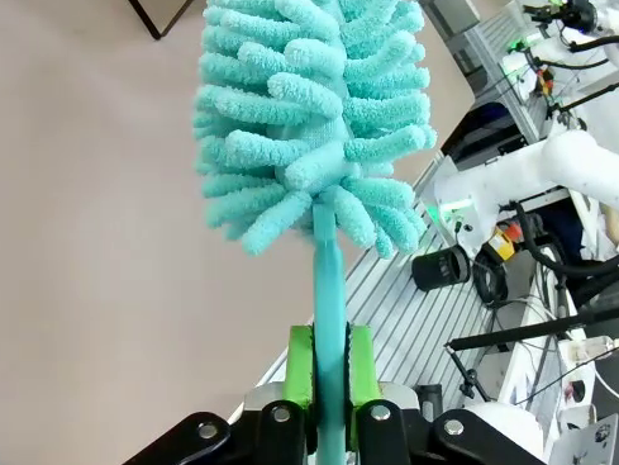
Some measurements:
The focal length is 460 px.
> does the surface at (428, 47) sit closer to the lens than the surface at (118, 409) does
No.
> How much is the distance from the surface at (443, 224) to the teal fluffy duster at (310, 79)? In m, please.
Around 1.004 meters.
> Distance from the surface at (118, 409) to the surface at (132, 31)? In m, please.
It comes to 0.417 meters.
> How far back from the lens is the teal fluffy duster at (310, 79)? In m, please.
About 0.115 meters from the camera.
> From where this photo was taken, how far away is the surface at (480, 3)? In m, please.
I'd estimate 1.808 meters.
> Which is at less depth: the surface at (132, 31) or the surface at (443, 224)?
The closer one is the surface at (132, 31).
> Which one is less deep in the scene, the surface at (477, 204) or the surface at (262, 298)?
The surface at (262, 298).
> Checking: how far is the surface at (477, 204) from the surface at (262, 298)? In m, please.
Roughly 0.692 meters.
